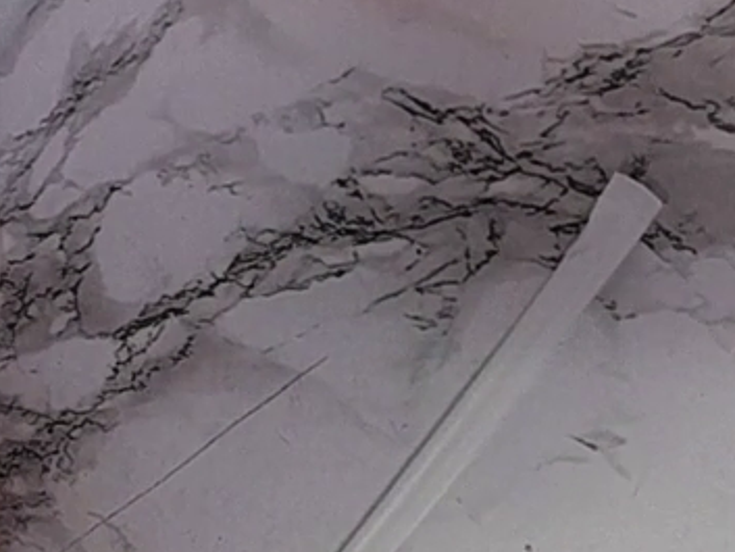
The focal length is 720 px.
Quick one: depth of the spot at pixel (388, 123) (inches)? Around 8.2 inches.
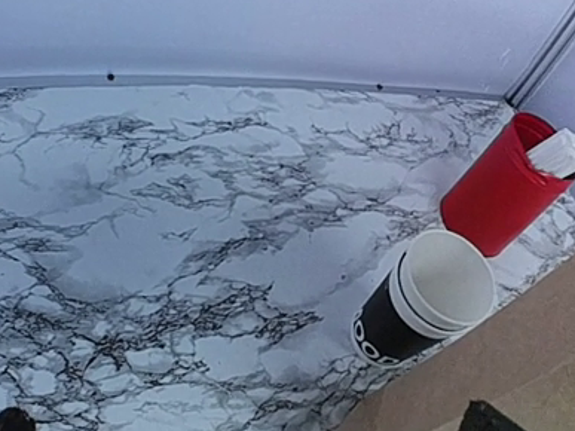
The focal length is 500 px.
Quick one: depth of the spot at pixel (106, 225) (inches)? Around 17.5 inches.
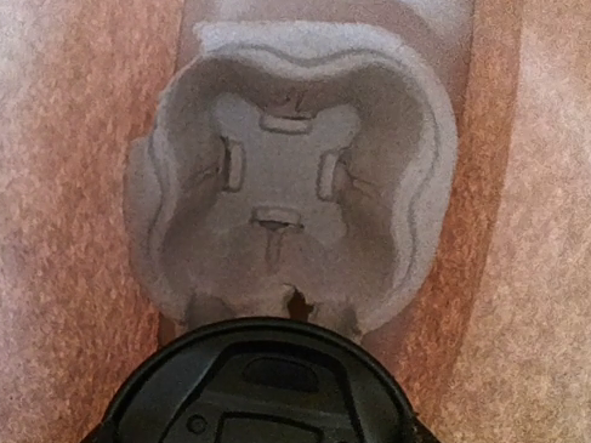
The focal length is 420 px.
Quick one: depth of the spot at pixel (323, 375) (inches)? Around 3.4 inches.
